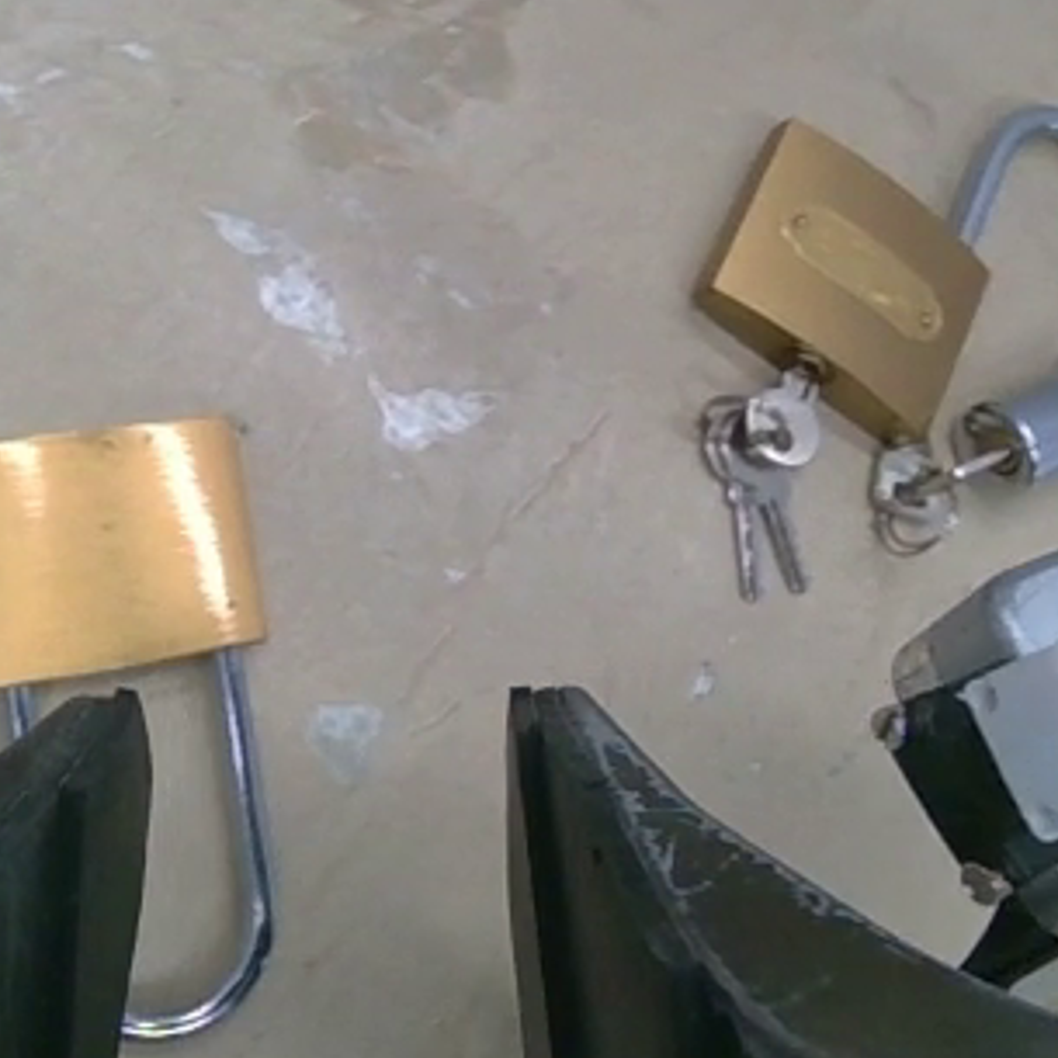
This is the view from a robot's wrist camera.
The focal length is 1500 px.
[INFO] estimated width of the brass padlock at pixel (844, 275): 66 mm.
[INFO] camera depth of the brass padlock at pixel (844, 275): 345 mm.
